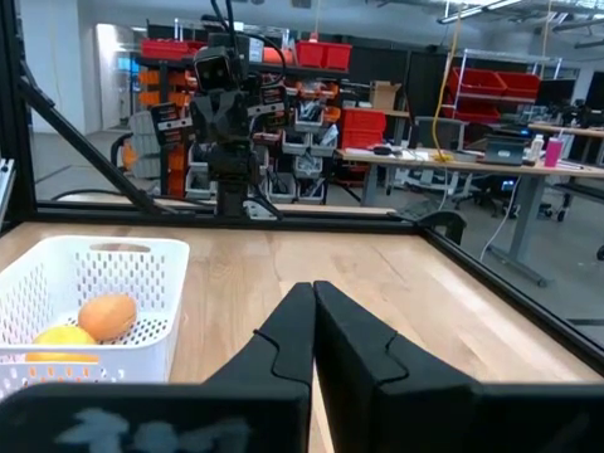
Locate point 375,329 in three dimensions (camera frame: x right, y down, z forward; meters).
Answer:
(0.013, 0.019, 0.076)

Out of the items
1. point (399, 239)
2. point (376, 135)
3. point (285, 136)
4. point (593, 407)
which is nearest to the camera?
point (593, 407)

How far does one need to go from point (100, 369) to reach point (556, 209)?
463.2cm

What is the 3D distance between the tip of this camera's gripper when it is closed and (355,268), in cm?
51.3

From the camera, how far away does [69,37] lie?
423.2 cm

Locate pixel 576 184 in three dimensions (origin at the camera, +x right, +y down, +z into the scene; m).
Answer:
(2.401, -0.368, 3.748)

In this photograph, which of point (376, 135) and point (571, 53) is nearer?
point (376, 135)

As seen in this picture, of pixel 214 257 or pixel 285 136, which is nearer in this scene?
pixel 214 257

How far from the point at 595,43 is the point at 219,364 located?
18.766ft

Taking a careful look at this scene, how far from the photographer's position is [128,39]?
447.6cm

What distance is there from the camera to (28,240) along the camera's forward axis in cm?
58.3

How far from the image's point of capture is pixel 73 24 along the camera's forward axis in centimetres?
421.2

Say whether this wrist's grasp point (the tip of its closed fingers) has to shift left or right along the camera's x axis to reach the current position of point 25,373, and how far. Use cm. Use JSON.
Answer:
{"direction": "left", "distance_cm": 17.3}

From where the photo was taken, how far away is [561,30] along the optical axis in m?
4.63

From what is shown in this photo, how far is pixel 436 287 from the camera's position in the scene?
1.907 feet

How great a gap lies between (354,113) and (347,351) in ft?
7.97

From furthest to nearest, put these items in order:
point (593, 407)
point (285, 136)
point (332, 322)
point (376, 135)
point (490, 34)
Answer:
point (490, 34)
point (376, 135)
point (285, 136)
point (332, 322)
point (593, 407)

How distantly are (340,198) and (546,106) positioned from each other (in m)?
2.06

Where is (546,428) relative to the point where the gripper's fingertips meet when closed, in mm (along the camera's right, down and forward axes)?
(19, -1, -73)

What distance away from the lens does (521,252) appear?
2955mm

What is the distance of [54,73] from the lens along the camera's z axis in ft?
13.96

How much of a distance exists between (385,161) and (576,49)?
12.768ft

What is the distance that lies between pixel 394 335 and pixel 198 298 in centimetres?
43.7

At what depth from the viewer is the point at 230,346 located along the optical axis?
40.0 cm

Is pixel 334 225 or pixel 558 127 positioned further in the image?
pixel 558 127

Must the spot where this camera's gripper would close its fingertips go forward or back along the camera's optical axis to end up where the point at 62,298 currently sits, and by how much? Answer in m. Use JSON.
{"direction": "forward", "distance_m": 0.295}

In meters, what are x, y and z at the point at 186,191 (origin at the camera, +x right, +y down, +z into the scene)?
(-0.680, -0.202, 2.354)
